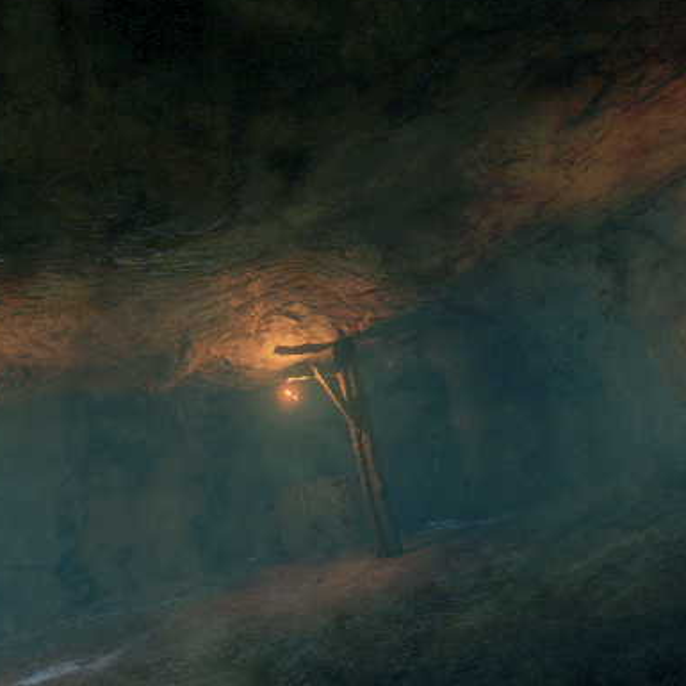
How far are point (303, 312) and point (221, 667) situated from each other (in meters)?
6.12

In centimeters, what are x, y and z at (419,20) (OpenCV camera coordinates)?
(56, -235, 384)

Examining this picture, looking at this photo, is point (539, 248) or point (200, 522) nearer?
point (539, 248)

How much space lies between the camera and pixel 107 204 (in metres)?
4.80

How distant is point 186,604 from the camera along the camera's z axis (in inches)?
513

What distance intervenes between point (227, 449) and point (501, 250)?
13353mm

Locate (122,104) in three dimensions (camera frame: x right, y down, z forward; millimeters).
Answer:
(-1586, -1721, 3884)

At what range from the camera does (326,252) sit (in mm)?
8819

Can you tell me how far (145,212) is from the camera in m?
5.07

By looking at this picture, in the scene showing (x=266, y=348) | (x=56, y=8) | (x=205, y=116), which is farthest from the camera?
(x=266, y=348)

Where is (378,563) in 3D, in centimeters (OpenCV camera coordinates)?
(70, 422, 1198)

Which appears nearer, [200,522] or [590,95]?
[590,95]

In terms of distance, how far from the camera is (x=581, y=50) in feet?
15.6

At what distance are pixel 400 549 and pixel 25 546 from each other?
19.3 m

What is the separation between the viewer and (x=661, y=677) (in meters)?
4.77

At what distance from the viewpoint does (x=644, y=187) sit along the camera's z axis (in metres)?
9.38

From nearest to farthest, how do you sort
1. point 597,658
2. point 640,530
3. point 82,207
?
point 82,207 → point 597,658 → point 640,530

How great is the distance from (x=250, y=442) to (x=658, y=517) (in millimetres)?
13580

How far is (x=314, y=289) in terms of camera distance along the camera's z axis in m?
11.0

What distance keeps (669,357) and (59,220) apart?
1119cm

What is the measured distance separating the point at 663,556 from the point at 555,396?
9876 millimetres

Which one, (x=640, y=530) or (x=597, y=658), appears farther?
(x=640, y=530)

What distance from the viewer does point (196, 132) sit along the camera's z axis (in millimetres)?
4305
